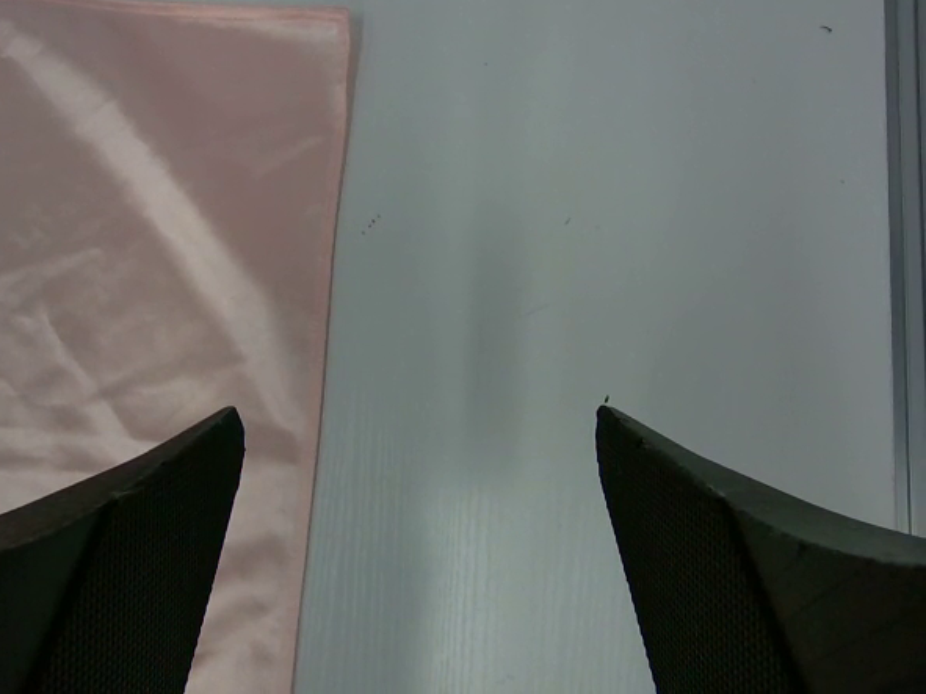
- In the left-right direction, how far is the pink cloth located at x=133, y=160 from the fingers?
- left: 0.150 m
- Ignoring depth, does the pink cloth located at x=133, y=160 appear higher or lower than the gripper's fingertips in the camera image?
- higher
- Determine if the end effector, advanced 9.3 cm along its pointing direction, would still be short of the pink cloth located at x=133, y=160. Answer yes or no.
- yes
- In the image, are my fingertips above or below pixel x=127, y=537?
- above
